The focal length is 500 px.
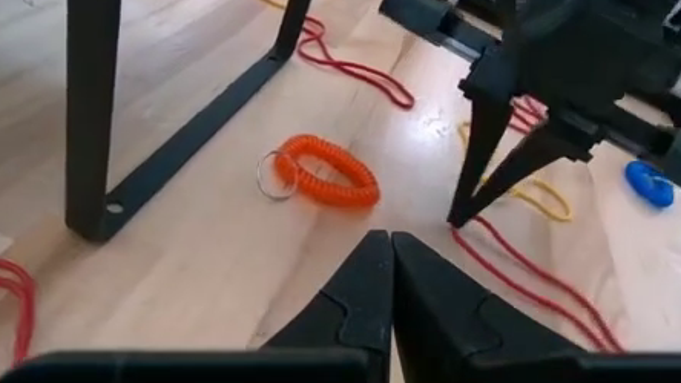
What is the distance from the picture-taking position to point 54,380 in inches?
1.38

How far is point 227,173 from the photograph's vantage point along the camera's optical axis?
248mm

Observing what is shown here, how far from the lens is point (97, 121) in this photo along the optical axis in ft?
0.502

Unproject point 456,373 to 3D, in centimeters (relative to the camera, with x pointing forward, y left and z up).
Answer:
(6.1, -1.4, -2.2)

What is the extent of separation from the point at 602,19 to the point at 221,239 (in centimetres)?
17.7

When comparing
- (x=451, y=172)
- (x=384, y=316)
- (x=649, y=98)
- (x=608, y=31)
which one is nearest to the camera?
(x=384, y=316)

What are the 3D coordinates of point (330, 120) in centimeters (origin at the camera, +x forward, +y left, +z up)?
(31.7, 0.6, 4.6)

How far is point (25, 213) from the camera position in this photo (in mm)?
192

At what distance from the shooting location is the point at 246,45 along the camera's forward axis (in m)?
0.346

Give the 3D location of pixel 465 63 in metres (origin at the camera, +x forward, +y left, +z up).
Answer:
(0.473, -0.121, 0.124)

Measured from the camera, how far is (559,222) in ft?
1.080

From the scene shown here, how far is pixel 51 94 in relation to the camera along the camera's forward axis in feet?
0.798

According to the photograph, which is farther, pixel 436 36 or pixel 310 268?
pixel 436 36

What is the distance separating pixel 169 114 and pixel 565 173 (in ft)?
0.963

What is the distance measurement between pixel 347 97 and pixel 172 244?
18.0cm

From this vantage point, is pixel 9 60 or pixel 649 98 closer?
pixel 9 60

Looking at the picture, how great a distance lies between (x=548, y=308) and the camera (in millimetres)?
263

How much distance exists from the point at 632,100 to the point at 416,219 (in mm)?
466

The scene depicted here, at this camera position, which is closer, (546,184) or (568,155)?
(568,155)

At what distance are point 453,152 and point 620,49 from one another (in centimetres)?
16.5

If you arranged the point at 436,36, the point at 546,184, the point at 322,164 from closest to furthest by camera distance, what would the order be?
the point at 436,36, the point at 322,164, the point at 546,184

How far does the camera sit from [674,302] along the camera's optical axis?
12.20 inches
